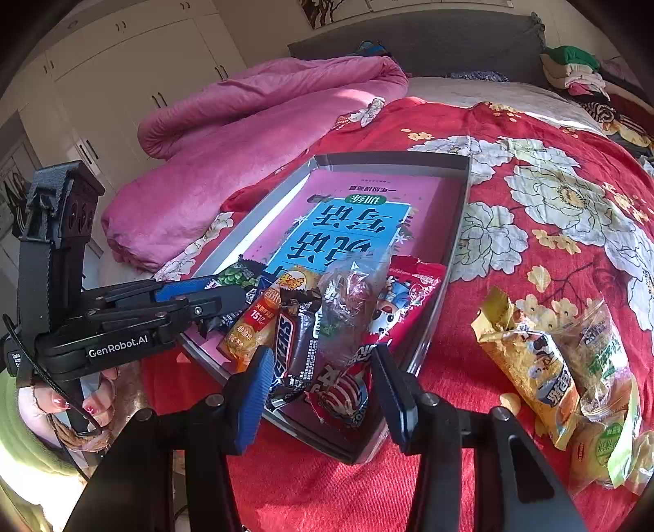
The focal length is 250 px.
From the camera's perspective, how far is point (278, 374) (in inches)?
5.53

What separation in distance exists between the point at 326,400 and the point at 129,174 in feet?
7.673

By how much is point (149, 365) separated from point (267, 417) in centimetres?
19.9

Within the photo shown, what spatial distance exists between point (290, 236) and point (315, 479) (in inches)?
9.13

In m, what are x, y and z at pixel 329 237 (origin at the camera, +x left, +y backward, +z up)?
(-0.005, -0.247, 0.049)

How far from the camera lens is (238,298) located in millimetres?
175

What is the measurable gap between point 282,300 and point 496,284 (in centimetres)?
15.6

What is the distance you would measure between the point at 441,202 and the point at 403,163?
8.6cm

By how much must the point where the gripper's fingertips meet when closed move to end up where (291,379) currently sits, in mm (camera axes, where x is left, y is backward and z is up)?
(20, -11, -18)

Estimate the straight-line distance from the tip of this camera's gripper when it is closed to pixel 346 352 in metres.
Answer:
0.018

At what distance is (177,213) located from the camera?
0.342 metres

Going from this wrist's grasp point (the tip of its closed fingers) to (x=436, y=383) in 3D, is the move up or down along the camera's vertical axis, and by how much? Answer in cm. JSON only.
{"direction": "down", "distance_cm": 2.1}

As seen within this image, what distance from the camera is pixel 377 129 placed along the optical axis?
41.0 cm

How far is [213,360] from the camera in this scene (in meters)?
0.195

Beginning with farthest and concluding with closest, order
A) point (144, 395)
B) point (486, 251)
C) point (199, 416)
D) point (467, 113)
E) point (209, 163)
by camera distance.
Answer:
point (467, 113) > point (209, 163) > point (144, 395) > point (486, 251) > point (199, 416)

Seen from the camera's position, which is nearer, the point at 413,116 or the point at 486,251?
the point at 486,251

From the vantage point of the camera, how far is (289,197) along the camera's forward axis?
1.061 ft

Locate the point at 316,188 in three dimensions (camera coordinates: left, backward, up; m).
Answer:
(0.011, -0.323, 0.133)

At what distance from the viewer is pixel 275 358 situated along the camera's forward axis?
0.145 meters

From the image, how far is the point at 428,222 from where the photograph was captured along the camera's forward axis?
216mm

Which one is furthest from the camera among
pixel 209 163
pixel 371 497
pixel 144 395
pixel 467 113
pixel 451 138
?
pixel 467 113

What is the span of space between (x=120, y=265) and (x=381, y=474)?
2.402 ft

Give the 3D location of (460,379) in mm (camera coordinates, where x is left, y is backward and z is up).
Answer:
(-80, -126, -55)

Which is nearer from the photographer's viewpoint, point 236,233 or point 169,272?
point 236,233

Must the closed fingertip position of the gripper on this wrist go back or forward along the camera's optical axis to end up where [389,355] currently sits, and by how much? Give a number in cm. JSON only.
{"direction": "back", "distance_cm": 2.7}

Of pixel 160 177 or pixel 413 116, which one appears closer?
pixel 160 177

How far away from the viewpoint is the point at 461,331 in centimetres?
14.5
